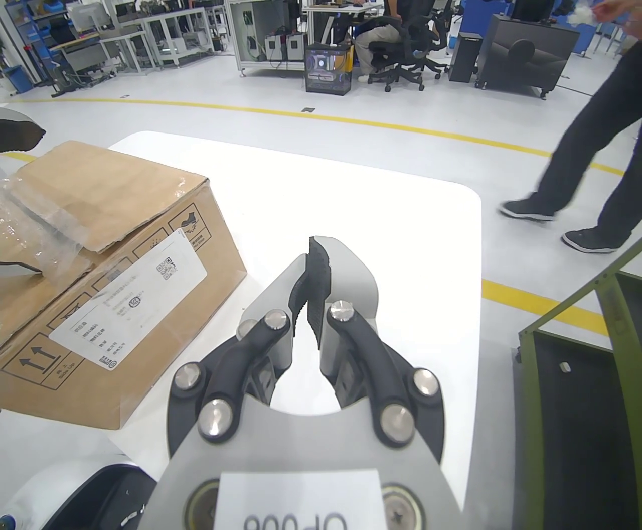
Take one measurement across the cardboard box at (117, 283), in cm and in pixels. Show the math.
Real size ≈ 28.2 cm
Edge pixels: (92, 426), (139, 159)
Apparent size = √((139 − 92)² + (426 − 159)²) = 271 px
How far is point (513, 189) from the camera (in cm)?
141.6
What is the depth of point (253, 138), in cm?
201.3
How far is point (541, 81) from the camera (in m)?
2.258
